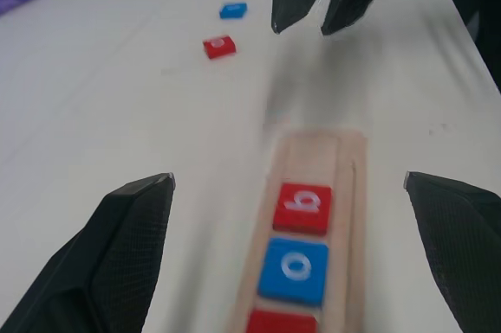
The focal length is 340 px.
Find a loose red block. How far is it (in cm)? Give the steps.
Position in the image: (220, 47)
Opposite edges: (204, 50), (234, 44)
Size in pixels = √((234 - 204)² + (50 - 44)²) = 31 px
Actual size ≈ 3.1 cm
Distance from the camera = focal length · actual size / size in pixels = 340 · 3.1 / 31 = 34.0 cm
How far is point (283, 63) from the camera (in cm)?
32.5
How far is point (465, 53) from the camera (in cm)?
30.9
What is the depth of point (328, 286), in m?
0.17
